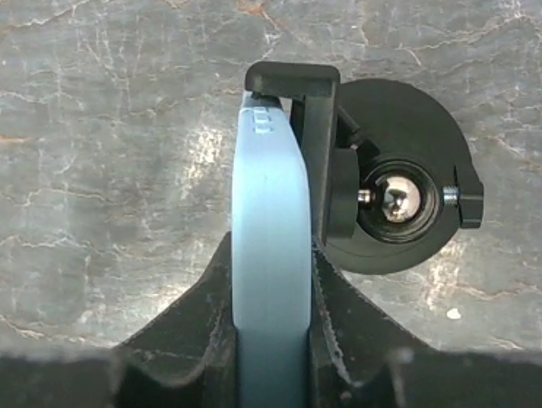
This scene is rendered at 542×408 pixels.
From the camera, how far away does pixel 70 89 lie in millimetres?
360

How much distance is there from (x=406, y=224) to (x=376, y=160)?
0.126ft

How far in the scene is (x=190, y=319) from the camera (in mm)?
92

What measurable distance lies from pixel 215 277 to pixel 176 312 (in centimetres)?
1.7

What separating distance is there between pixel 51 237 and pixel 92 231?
2.8 cm

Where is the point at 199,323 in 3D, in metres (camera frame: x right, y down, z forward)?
(-0.011, 0.019, 0.091)

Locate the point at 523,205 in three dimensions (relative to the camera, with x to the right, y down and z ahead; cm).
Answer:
(14.5, 0.1, 32.3)

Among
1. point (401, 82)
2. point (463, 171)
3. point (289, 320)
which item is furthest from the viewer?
point (401, 82)

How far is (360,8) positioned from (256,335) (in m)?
0.28

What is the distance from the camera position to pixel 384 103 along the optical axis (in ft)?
1.04

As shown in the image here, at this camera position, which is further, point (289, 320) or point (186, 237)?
point (186, 237)

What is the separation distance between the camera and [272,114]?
0.438ft

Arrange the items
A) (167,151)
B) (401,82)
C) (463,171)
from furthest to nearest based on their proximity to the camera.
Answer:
(167,151), (401,82), (463,171)

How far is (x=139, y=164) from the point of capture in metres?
0.36

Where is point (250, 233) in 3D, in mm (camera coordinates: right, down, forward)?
(-3, 4, 85)

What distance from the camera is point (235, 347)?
0.09 meters

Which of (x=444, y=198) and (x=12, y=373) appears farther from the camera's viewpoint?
(x=444, y=198)

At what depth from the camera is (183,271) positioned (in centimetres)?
35.6

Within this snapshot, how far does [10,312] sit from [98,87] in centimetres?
15.5

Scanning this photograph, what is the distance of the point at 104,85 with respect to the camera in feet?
1.17

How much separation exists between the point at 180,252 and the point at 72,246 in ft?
0.23

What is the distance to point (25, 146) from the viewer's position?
14.45 inches
